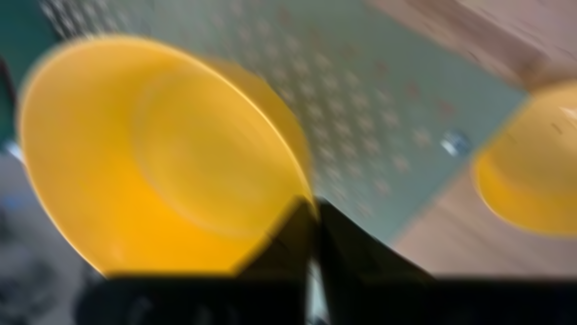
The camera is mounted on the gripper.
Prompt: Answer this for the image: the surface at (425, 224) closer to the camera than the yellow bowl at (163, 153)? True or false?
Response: False.

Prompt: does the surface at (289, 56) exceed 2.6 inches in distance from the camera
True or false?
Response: True.

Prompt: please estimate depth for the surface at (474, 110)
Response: 4.7 inches.

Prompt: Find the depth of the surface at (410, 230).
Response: 12.7 inches.

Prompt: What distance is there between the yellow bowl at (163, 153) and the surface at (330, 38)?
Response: 3.8 inches.

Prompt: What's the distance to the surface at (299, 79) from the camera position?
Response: 5.5 inches.

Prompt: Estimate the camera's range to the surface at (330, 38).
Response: 5.0 inches.

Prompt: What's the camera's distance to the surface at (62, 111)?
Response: 4.6 inches.

